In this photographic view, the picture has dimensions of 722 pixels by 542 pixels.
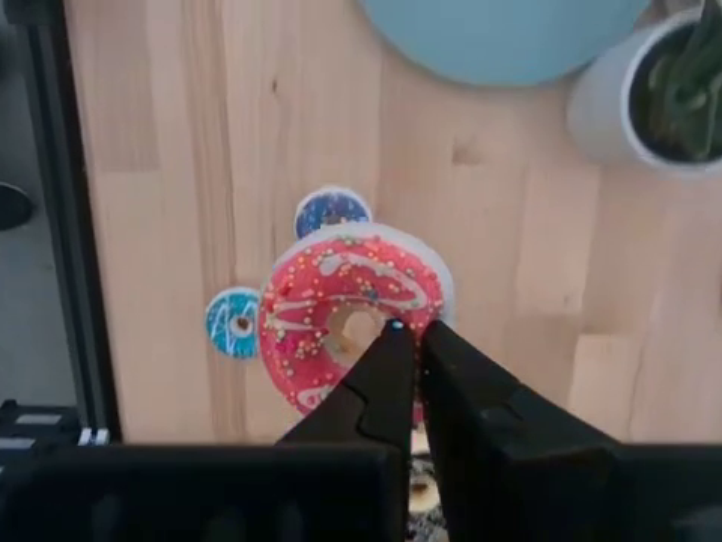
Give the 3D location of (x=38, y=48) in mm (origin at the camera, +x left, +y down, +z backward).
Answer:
(193, -133, -291)

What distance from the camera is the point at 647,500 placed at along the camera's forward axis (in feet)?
0.114

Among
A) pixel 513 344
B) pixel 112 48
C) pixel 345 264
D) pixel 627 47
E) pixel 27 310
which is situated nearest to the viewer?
pixel 345 264

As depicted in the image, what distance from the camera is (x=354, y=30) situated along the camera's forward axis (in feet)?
0.943

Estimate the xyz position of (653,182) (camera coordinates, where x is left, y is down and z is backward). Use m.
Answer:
(-0.187, -0.056, -0.307)

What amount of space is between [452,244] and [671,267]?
0.148 metres

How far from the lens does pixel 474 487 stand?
7.0 cm

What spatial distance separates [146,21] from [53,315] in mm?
1075

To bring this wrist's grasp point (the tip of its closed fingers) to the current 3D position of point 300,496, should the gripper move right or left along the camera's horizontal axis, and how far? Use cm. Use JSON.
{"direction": "left", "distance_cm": 1.6}

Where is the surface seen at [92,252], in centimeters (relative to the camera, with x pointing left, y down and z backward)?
(17.8, -1.2, -32.4)

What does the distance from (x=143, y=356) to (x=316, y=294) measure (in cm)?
28.9

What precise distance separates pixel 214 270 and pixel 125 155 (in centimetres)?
9.1

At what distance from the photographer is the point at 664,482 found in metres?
0.034

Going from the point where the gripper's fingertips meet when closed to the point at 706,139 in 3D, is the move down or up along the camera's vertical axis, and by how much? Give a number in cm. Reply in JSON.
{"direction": "up", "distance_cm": 7.8}

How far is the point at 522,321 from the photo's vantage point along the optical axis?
332mm

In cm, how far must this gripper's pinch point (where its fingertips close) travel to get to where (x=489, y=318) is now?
23.6

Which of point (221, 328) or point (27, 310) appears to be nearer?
point (221, 328)

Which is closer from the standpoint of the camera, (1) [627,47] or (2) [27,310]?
(1) [627,47]

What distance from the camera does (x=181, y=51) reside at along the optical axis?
0.293 meters

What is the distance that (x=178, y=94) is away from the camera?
29.9 centimetres

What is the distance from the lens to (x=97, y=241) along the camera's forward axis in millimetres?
324

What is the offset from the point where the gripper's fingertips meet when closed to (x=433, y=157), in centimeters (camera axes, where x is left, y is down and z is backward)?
(-3.4, -9.0, -19.6)

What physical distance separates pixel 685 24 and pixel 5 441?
634mm

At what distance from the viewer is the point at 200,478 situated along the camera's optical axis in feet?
0.112

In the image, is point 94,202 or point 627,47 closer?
point 627,47

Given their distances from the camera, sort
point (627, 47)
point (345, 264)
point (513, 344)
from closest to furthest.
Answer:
point (345, 264) < point (627, 47) < point (513, 344)

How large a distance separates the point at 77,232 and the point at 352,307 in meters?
0.283
